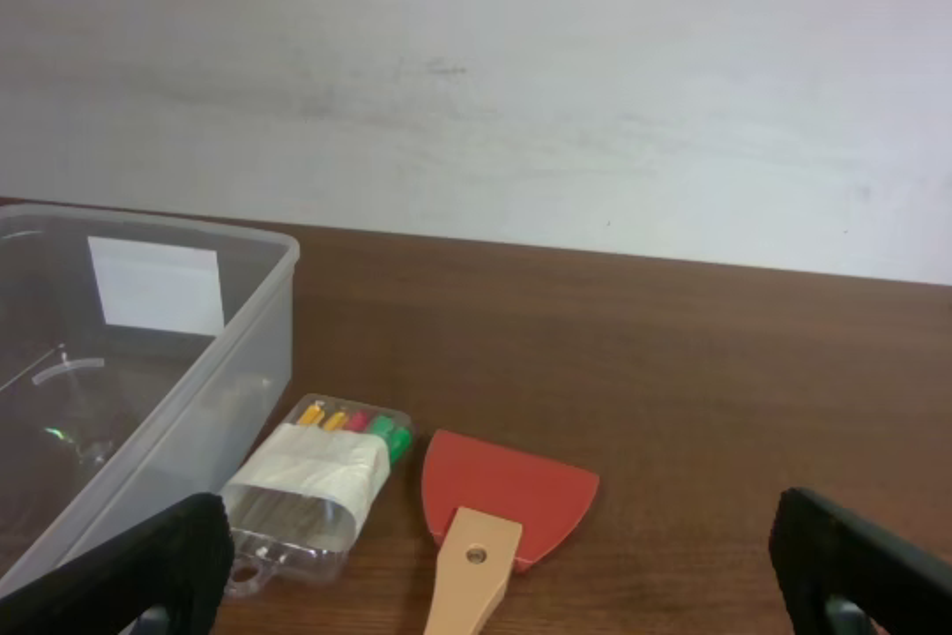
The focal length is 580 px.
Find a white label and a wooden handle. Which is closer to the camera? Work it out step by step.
White label: at (157, 279), depth ≈ 36.5 cm
Wooden handle: at (482, 537), depth ≈ 27.9 cm
Comparison: 27.9 < 36.5
Closer to the camera: wooden handle
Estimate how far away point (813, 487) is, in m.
0.356
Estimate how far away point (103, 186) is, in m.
0.601
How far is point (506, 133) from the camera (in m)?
0.579
